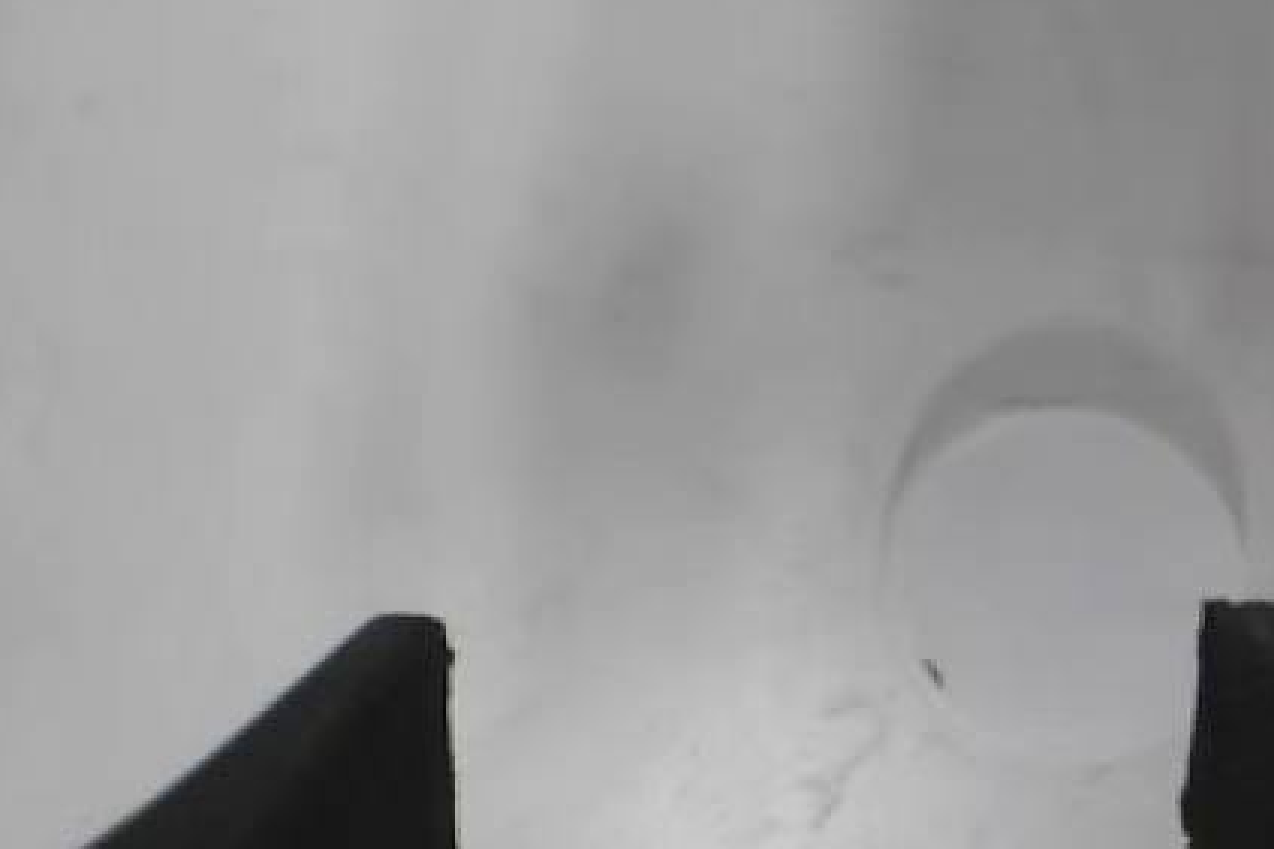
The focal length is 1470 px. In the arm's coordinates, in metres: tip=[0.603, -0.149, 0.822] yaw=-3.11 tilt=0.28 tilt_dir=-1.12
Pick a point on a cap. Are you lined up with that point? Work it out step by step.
Cap: pixel (1061, 537)
Where the gripper would land: (856, 599)
Error right in the picture ≈ 0.021 m
Error up in the picture ≈ 0.006 m
Picture right, in the arm's axes = (cos(yaw), sin(yaw)) = (cos(-3.11), sin(-3.11)) = (-1.000, -0.032)
Picture up, in the arm's axes = (-sin(yaw), cos(yaw)) = (0.032, -1.000)
Move = error right · picture right + error up · picture up = 0.021 · (-1.000, -0.032) + 0.006 · (0.032, -1.000) = (-0.021, -0.007) m
Goal = tip + move = (0.603, -0.149) + (-0.021, -0.007) = (0.582, -0.156) m
Distance to move = √((-0.021)² + (-0.007)²) = 0.022 m
Lined up (within 0.02 m)? 0.022 ≥ 0.02, so no
